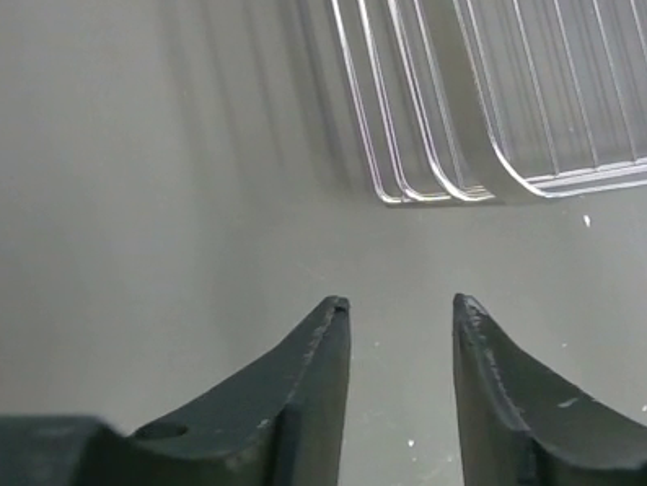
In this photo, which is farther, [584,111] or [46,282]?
[584,111]

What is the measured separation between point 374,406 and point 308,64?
0.150 metres

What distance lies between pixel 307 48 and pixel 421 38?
61 millimetres

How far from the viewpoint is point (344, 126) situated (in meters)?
0.282

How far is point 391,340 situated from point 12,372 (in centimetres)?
14.3

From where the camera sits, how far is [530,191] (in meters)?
0.174

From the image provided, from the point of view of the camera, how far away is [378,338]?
274 millimetres

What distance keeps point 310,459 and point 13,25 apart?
214mm

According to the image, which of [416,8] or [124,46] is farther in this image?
[416,8]

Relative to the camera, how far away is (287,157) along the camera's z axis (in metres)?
0.270

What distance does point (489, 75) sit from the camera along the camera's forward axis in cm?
31.8

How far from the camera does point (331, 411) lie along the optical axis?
0.110 metres

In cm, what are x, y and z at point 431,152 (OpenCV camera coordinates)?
(5.1, -4.3, 29.7)

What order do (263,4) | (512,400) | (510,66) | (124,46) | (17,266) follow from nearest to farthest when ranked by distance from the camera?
(512,400)
(17,266)
(124,46)
(263,4)
(510,66)

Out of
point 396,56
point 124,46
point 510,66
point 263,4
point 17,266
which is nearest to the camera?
point 17,266

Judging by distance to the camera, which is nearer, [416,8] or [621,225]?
[416,8]

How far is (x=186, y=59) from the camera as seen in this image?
259 millimetres

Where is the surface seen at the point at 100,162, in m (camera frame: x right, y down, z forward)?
(-0.081, -0.029, 0.241)

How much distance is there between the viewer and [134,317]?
0.238 metres

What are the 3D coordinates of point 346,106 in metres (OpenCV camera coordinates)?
(0.011, -0.061, 0.283)

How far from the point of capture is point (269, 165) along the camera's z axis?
266 millimetres

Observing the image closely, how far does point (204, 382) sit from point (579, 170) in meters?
0.224

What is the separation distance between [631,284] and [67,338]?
0.282 metres
